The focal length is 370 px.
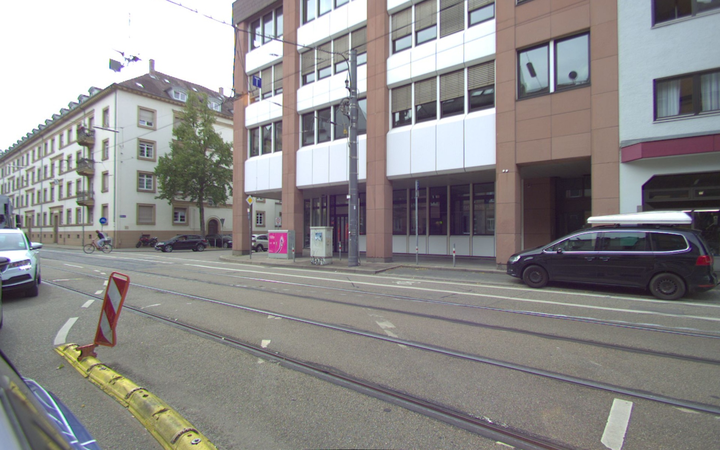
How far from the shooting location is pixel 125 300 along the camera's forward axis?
320 inches

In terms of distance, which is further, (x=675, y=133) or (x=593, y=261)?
(x=675, y=133)

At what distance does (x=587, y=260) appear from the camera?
9748 millimetres

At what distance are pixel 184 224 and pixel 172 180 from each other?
8.50m

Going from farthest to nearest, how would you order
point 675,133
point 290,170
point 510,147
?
point 290,170 > point 510,147 > point 675,133

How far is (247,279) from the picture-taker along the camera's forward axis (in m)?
12.0

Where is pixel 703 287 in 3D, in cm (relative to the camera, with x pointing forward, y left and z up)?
(843, -788, -140)

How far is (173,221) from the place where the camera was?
3980 centimetres

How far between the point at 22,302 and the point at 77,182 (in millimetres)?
43270

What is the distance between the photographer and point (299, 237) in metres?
20.8

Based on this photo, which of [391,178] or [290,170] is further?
[290,170]

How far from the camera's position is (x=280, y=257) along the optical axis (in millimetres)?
20130

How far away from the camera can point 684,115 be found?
34.8ft

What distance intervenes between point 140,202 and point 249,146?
1993 centimetres

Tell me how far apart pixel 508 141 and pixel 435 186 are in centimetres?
620

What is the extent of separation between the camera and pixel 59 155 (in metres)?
47.8

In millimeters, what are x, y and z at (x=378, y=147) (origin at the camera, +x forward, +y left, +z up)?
(17044, -1081, 3365)

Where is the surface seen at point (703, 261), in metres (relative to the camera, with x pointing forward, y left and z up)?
(8.40, -7.84, -0.82)

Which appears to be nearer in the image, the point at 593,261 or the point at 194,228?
the point at 593,261

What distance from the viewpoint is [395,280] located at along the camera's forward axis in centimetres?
1239

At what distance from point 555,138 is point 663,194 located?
205 inches

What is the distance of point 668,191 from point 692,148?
457 centimetres

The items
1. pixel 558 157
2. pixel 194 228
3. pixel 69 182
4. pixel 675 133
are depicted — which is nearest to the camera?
pixel 675 133
